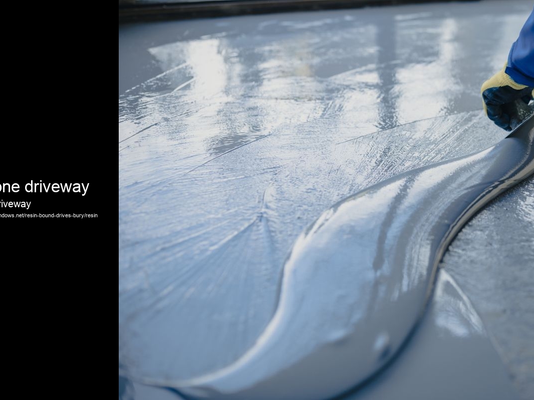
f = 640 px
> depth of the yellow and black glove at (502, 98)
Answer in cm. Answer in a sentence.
The estimated depth of the yellow and black glove at (502, 98) from the camera is 126.2 centimetres.
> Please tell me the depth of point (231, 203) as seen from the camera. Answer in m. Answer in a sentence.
Looking through the camera, point (231, 203) is about 1.110 metres away.
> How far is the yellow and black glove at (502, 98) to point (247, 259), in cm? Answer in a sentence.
distance from the yellow and black glove at (502, 98) to point (247, 259) is roughly 62.1 centimetres
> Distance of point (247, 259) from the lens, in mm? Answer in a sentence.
The range from the camera to point (247, 259) is 976 millimetres.
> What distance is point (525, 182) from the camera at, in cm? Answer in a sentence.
Seen from the camera, point (525, 182) lies at a depth of 116.4 centimetres.
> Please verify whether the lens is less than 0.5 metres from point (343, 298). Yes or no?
No.
